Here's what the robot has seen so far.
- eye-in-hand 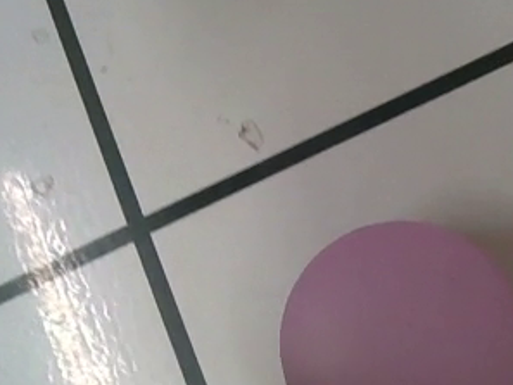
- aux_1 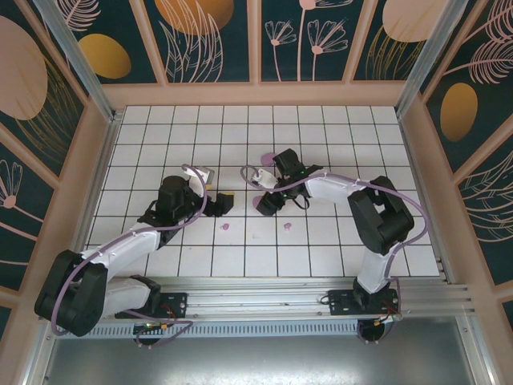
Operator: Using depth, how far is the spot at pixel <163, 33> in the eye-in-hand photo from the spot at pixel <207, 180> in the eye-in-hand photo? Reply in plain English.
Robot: 35 mm or so.
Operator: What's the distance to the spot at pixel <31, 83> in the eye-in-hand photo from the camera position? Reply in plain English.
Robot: Its depth is about 161 mm.
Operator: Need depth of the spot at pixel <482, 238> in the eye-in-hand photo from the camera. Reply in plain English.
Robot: 127 mm.
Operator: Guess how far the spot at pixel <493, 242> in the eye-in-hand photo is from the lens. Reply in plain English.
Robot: 127 mm, roughly.
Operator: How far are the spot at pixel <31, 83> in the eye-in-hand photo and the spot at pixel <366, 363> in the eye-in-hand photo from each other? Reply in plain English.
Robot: The distance is about 101 mm.
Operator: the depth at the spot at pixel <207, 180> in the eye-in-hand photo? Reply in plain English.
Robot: Its depth is about 145 mm.
